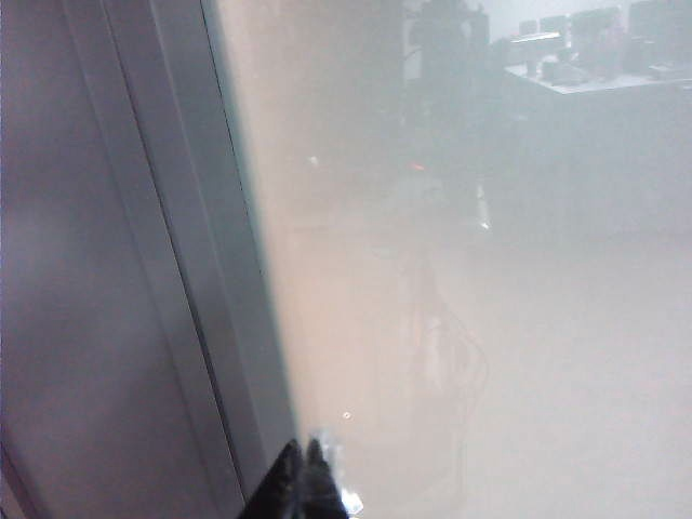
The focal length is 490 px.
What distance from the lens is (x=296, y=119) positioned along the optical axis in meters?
0.33

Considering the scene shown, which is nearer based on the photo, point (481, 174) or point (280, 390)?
point (481, 174)

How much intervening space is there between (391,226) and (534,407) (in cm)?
17.4

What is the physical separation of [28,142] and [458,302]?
0.28m

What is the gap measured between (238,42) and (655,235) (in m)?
0.29

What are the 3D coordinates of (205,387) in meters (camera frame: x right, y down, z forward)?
(-0.104, 0.092, 0.349)

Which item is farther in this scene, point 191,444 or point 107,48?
point 191,444

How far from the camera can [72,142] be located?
0.920ft

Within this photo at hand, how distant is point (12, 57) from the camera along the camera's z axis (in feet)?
0.84

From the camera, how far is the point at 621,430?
0.36 metres

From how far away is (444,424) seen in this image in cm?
38.8

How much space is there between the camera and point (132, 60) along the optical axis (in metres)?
0.28

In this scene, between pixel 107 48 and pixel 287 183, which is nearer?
pixel 107 48

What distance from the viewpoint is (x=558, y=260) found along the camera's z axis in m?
0.33

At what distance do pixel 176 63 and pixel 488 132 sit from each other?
19.0cm

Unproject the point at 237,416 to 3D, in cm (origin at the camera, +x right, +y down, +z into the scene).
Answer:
(-8.4, 11.6, 35.9)

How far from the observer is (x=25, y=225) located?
11.10 inches

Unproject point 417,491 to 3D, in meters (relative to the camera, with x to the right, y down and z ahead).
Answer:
(0.055, 0.196, 0.414)

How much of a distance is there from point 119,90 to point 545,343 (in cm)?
31.8

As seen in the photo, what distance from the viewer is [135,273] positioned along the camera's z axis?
314mm

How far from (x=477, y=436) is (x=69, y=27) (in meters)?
0.38
